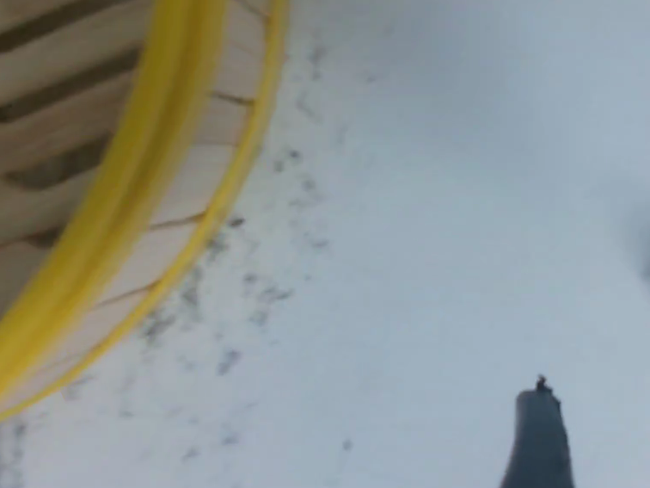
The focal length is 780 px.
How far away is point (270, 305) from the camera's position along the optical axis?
7.81 inches

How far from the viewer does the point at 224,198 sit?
18.8 centimetres

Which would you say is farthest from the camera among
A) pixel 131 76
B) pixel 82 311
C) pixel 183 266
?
pixel 183 266

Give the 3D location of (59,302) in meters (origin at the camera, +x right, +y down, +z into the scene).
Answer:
(-0.044, 0.010, 0.139)

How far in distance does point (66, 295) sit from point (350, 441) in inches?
3.40

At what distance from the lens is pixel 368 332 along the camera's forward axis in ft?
0.64

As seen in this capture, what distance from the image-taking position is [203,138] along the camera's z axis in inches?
6.15

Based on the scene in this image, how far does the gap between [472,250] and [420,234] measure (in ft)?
0.04

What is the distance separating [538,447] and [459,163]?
4.15 inches

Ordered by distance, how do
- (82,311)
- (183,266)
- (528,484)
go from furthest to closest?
1. (183,266)
2. (82,311)
3. (528,484)

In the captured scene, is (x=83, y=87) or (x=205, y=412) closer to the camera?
(x=83, y=87)

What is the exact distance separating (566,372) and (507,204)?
0.144 ft

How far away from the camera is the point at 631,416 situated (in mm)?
184

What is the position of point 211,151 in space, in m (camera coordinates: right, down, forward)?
(-0.023, -0.019, 0.165)

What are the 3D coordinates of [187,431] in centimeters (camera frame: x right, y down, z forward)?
(-3.4, 4.8, 20.4)

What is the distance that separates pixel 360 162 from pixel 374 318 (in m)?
0.04

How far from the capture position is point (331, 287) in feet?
0.64

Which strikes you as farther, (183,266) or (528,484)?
(183,266)

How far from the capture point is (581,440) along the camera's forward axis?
18.6 centimetres

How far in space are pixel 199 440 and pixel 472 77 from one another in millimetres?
114

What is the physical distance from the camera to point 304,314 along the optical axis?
0.20 meters

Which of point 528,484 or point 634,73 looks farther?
point 634,73

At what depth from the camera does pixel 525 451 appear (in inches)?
3.64
